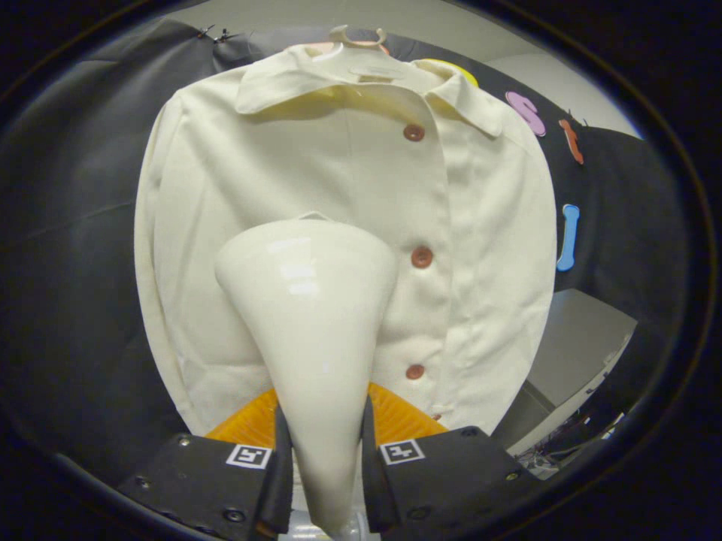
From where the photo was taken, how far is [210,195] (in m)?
0.130

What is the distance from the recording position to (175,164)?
12.1 centimetres

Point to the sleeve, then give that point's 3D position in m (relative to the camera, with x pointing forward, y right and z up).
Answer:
(150, 248), at (0.133, -0.160, 0.021)

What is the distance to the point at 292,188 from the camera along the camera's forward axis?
5.38 inches

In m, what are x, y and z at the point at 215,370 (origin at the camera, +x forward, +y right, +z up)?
(0.147, -0.110, -0.089)

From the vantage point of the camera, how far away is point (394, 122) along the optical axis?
13.8 centimetres

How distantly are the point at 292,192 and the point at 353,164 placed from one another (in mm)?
44

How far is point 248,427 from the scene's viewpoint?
74 mm

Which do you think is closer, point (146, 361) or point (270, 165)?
point (270, 165)

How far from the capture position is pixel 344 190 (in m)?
0.144

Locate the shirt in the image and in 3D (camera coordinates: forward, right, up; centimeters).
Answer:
[480, 248], at (16.4, 9.0, 1.9)

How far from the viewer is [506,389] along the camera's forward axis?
0.208 m

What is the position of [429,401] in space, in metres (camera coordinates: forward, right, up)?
(0.182, 0.066, -0.133)

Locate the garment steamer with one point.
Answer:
(311, 315)

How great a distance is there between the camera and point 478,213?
16.0 cm

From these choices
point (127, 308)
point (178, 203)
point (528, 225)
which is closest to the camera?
point (178, 203)

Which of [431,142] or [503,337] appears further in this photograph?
[503,337]

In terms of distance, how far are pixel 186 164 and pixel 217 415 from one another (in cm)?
24.6

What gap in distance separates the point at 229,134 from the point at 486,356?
0.939ft

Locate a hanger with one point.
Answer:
[359, 49]

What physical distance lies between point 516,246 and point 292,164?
184 mm
